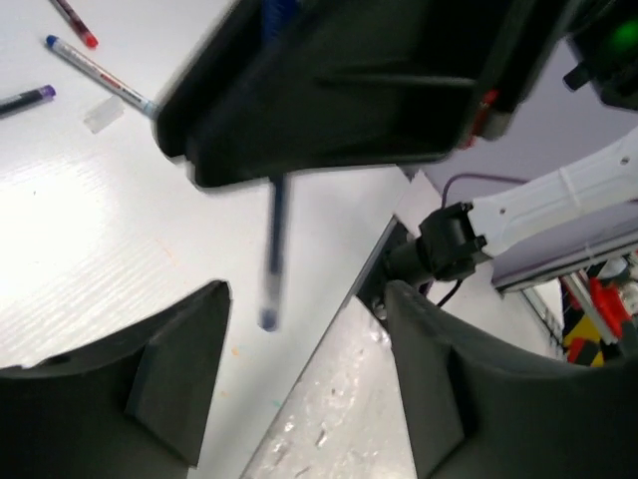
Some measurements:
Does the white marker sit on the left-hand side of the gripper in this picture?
Yes

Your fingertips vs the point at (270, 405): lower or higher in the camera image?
Higher

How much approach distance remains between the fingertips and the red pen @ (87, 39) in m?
0.304m

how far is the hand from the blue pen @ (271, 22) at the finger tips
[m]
0.093m

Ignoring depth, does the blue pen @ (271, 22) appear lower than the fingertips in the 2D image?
No

